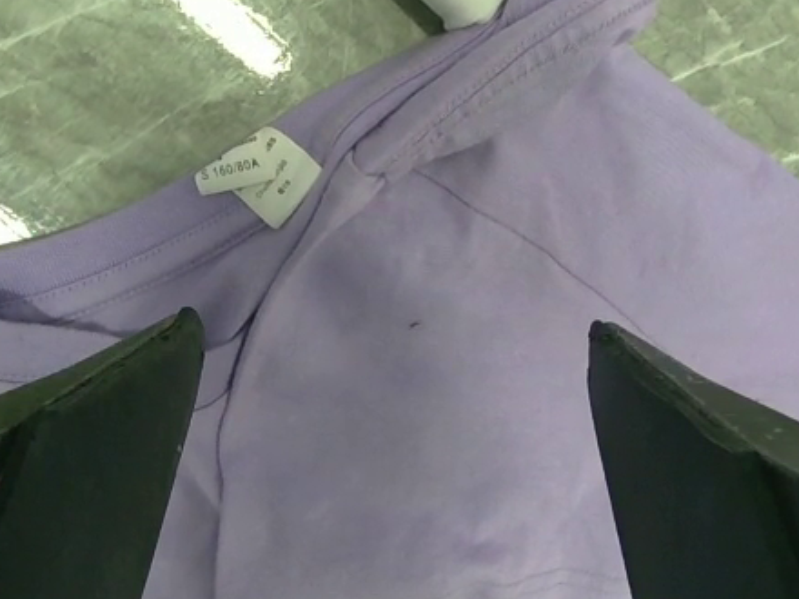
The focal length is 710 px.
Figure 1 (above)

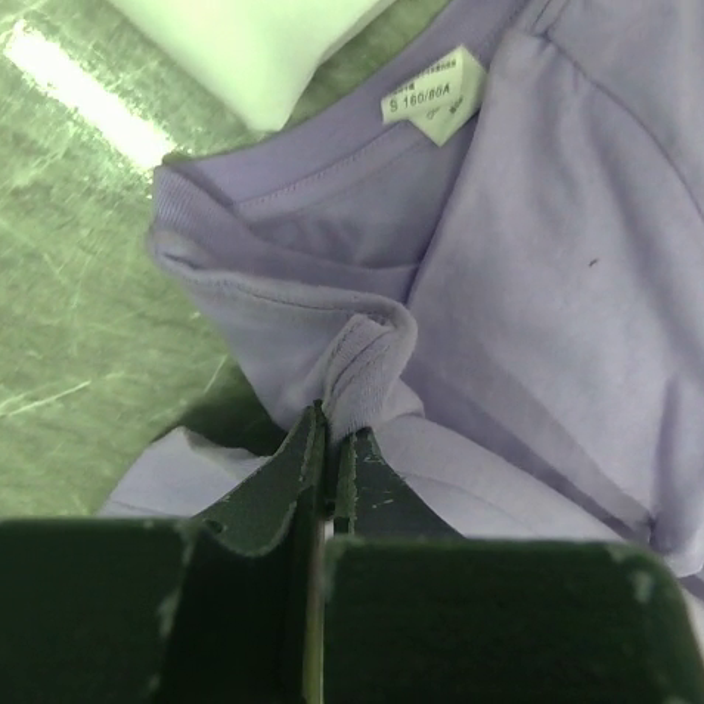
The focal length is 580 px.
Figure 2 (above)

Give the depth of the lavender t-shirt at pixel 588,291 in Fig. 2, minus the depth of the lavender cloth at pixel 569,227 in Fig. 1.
-47 mm.
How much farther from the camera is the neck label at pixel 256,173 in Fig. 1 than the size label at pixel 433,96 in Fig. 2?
52 mm.
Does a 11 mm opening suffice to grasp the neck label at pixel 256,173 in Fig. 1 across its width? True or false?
False.
